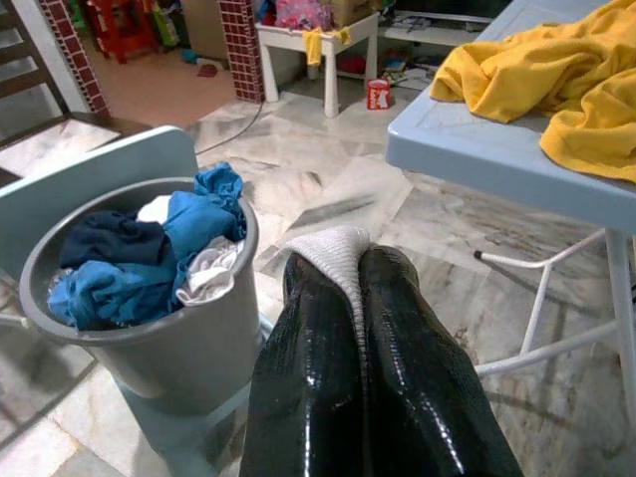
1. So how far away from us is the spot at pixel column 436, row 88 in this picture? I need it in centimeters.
51.7 centimeters
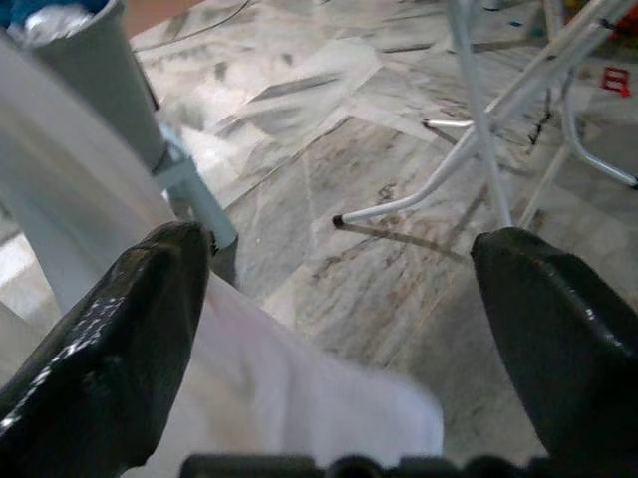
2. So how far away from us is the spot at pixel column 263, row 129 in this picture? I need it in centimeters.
132.1 centimeters
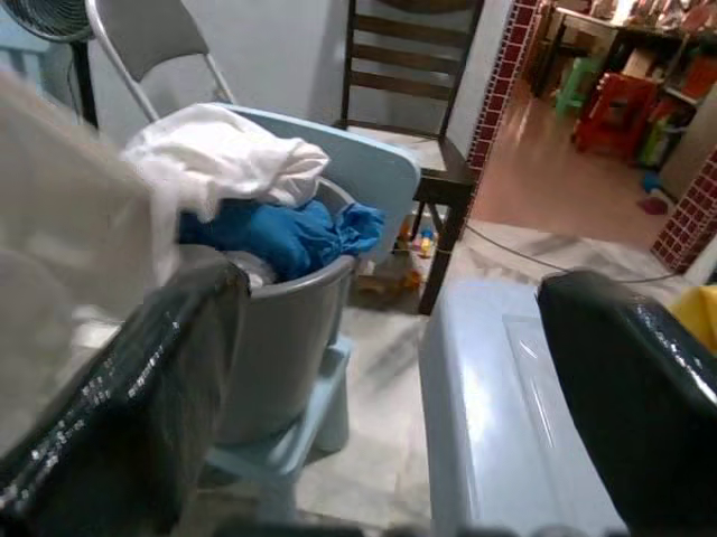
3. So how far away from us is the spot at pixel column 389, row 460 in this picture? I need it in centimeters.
93.5 centimeters
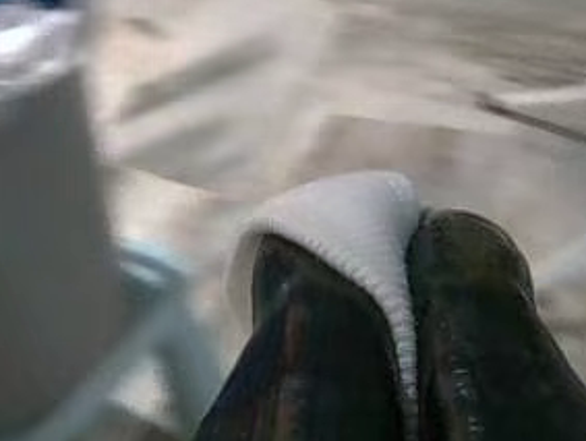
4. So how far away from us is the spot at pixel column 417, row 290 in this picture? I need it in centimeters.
7.7 centimeters
